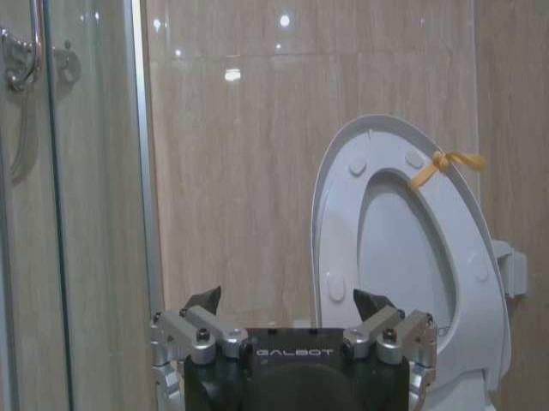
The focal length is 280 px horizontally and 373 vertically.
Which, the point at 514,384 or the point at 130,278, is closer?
the point at 130,278

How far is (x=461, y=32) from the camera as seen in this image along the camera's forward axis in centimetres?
93.4

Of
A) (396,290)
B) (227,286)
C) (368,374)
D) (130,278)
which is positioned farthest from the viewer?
(227,286)

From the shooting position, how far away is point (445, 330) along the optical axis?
58.8 cm

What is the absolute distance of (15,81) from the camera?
28.36 inches

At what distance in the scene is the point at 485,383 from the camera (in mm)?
564

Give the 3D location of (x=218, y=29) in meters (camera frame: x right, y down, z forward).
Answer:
(-0.179, -0.413, 0.847)

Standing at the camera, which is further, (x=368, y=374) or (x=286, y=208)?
(x=286, y=208)

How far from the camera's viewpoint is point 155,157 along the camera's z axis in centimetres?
85.6

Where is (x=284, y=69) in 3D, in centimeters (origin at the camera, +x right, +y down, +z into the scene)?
(2.4, -32.9, 87.3)

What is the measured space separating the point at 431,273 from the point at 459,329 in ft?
0.33

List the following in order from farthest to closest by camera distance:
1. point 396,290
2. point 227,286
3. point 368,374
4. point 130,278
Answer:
point 227,286, point 130,278, point 396,290, point 368,374

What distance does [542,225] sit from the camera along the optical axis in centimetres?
75.6

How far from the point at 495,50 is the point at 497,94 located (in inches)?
4.17

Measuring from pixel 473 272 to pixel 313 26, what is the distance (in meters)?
0.69

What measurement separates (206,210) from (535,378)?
1.05 metres

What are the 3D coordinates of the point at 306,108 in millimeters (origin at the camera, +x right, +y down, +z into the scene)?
(96, -242, 890)

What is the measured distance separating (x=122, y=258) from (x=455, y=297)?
2.591 ft

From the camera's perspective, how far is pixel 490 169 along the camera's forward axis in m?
0.91

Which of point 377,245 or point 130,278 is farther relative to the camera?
point 130,278

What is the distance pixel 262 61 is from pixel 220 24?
0.15 metres

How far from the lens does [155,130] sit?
0.85 meters

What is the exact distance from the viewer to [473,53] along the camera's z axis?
94.1 cm
